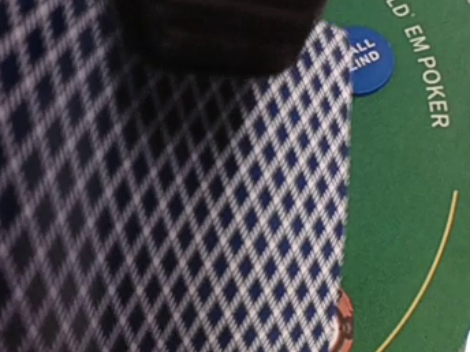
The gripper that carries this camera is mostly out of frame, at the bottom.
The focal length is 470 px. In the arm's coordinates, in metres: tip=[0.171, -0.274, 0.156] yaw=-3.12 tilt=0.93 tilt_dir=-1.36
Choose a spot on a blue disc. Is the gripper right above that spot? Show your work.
Blue disc: pixel (372, 68)
Spot straight below the gripper: (274, 338)
Offset right in the image ≈ 0.069 m
Offset up in the image ≈ 0.149 m
Image right, in the arm's axes = (cos(yaw), sin(yaw)) = (cos(-3.12), sin(-3.12)) = (-1.000, -0.022)
Image up, in the arm's axes = (-sin(yaw), cos(yaw)) = (0.022, -1.000)
Move = offset right * image right + offset up * image up = 0.069 * (-1.000, -0.022) + 0.149 * (0.022, -1.000) = (-0.066, -0.151) m
New position = tip + move = (0.171, -0.274) + (-0.066, -0.151) = (0.105, -0.425) m
Length of the move = sqrt((-0.066)^2 + (-0.151)^2) = 0.165 m
Lined up (within 0.02 m)? 0.165 >= 0.02, so no
